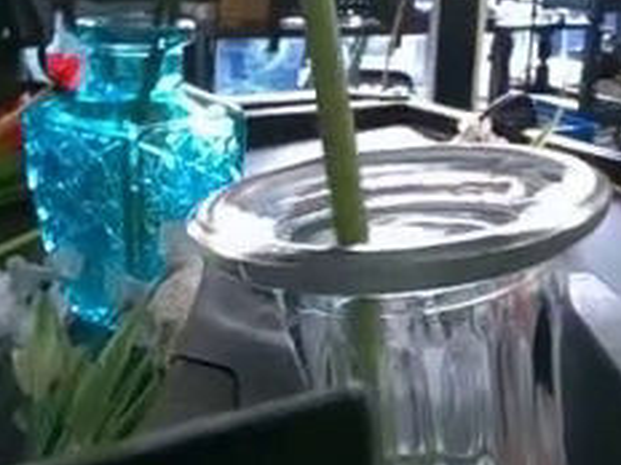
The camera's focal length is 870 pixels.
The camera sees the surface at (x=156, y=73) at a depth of 14.3 in.
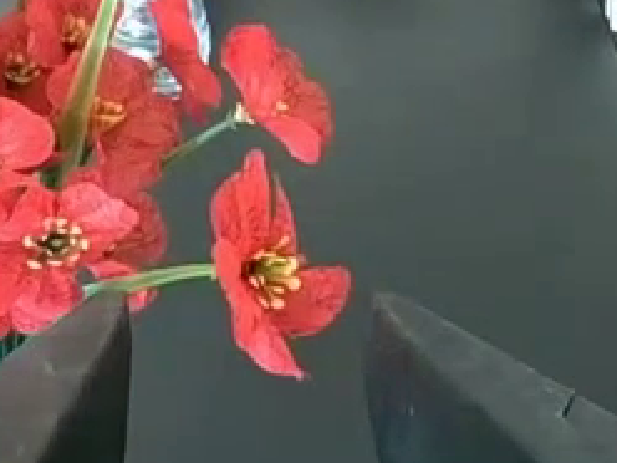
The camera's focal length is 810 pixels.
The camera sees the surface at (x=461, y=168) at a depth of 22.2 in.
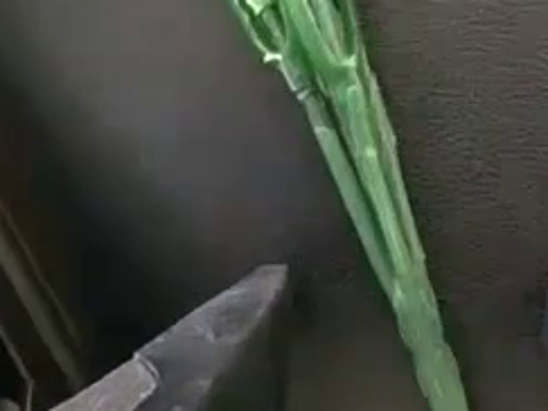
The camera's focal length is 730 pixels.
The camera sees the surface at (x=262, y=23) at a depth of 3.8 in.
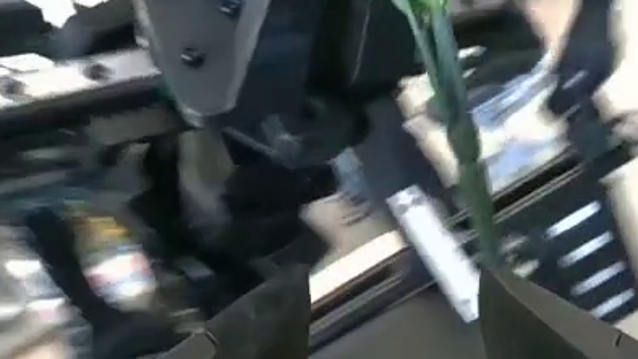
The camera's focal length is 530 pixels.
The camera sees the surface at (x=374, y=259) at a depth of 26.3 in.
